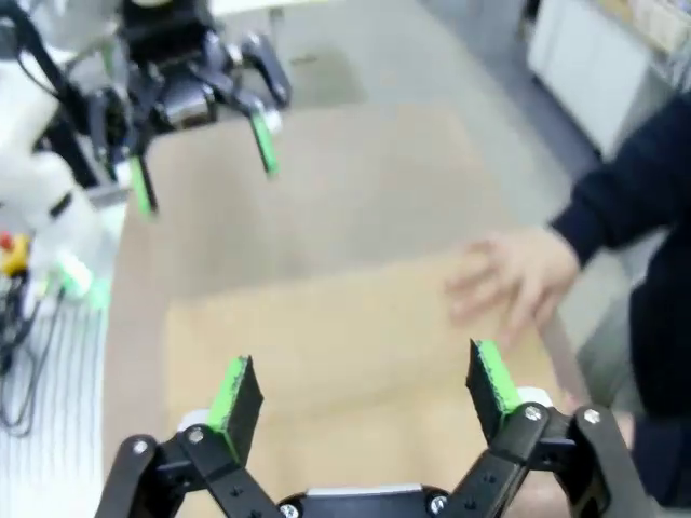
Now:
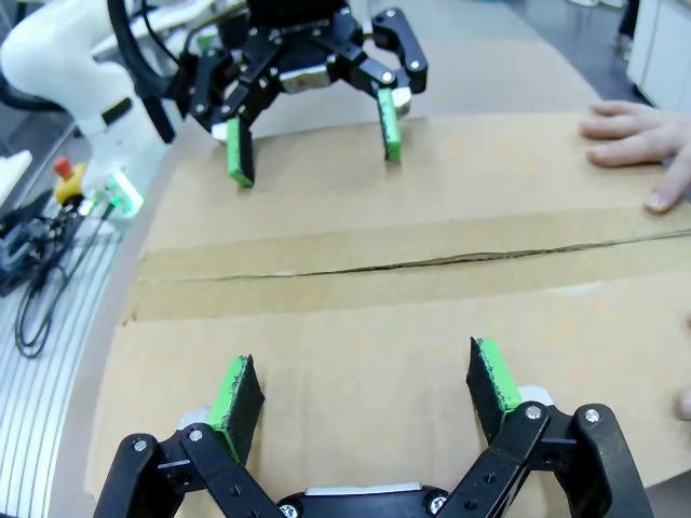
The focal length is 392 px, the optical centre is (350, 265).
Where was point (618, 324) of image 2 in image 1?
[453, 432]
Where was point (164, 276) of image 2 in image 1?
[174, 419]
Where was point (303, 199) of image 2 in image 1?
[254, 354]
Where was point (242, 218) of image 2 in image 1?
[215, 371]
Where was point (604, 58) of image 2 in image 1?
[505, 45]
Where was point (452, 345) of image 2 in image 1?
[357, 455]
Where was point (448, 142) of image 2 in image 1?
[349, 296]
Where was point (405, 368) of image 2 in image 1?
[334, 470]
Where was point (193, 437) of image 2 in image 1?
on the gripper
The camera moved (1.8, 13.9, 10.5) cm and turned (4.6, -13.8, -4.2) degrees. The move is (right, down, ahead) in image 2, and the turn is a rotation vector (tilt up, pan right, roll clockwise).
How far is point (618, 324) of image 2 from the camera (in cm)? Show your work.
Match in image 1: (453, 432)
Lens distortion: too large to triangulate
Estimated depth ≈ 14.7 cm
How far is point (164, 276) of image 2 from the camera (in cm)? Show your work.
Match in image 1: (174, 419)
Lens distortion: too large to triangulate
Estimated depth ≈ 20.1 cm
